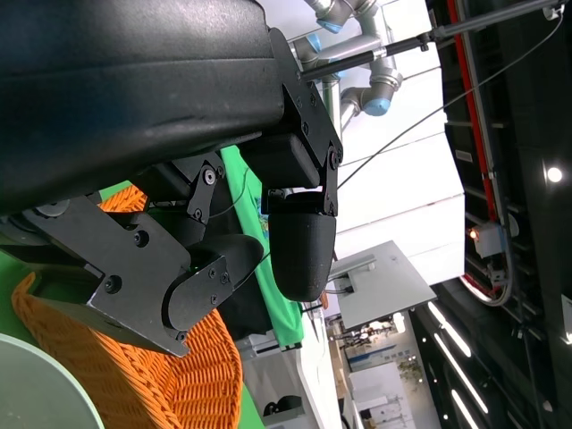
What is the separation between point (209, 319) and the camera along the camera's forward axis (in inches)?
18.00

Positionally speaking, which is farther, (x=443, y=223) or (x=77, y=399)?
(x=443, y=223)

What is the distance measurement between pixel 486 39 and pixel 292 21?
2618mm

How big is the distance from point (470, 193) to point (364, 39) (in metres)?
3.36

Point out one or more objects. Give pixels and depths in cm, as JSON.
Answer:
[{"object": "basket", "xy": [171, 376], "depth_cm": 43.7}]

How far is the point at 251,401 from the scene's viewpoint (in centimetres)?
66.8

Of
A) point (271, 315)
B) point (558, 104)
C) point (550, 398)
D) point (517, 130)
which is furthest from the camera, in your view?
point (550, 398)

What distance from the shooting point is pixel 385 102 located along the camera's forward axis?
1.56 meters

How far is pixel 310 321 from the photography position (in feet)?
4.71

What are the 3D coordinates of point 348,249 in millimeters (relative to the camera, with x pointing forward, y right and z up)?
(2089, 335, -207)

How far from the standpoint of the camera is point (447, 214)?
2.03 m

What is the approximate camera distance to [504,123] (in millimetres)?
3336

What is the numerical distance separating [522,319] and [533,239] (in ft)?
3.81

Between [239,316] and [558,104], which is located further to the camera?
[558,104]

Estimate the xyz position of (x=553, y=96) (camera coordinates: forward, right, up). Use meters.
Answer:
(2.722, 2.067, 0.939)

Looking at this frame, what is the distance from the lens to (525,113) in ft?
9.70

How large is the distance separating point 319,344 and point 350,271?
34.2cm

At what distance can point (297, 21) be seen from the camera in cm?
158.2
